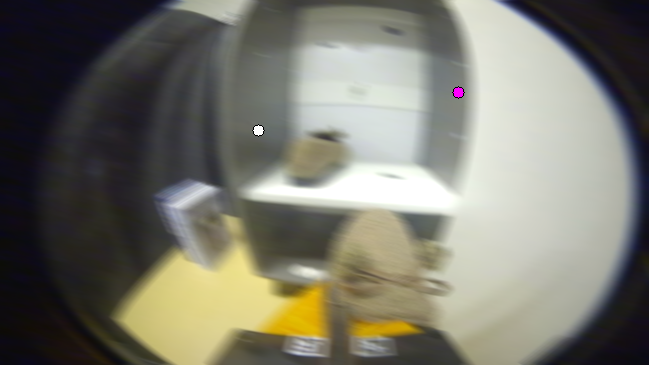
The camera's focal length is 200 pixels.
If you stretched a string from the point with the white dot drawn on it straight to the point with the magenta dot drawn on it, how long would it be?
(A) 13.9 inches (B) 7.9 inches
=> A
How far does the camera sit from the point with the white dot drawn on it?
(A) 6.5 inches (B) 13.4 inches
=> B
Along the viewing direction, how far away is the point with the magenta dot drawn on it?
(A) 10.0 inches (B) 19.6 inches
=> A
